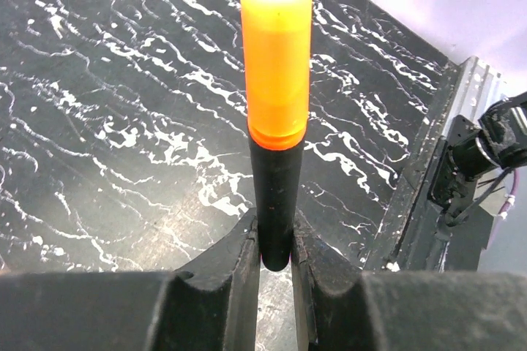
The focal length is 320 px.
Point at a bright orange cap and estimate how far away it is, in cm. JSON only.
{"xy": [276, 20], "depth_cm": 6.0}
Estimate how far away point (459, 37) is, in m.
0.638
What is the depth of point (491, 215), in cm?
49.5
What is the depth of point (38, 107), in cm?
34.1
